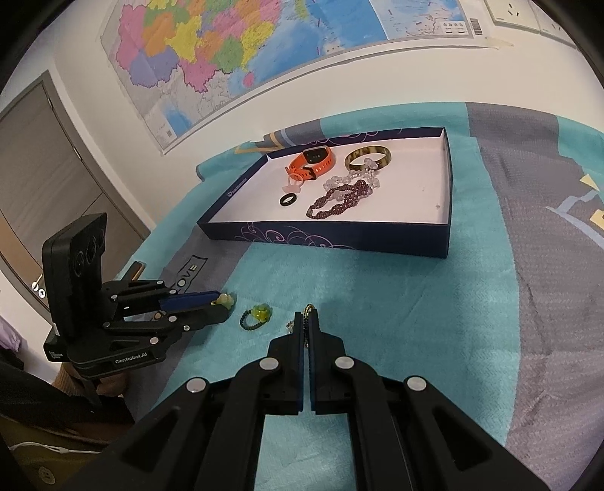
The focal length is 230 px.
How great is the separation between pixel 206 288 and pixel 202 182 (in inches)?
17.90

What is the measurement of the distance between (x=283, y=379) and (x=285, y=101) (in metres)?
0.46

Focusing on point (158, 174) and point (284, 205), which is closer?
point (284, 205)

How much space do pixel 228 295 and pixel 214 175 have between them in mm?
499

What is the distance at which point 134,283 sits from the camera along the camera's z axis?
0.19 metres

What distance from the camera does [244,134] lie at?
475 millimetres

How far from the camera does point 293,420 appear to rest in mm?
115

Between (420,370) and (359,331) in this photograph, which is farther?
(359,331)

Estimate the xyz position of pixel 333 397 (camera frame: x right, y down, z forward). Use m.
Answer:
(0.010, 0.044, 0.066)

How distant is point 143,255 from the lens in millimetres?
415

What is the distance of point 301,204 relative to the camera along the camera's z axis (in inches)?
10.49

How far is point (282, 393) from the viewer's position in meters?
0.07

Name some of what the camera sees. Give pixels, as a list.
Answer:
- thin chain (310,309)

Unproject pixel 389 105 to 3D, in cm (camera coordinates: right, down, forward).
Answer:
(13.9, -25.1, 29.2)

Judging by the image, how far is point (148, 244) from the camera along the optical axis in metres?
0.44

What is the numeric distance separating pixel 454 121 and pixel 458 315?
0.993 ft

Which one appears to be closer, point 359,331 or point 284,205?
point 359,331

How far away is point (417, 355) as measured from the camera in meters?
0.11
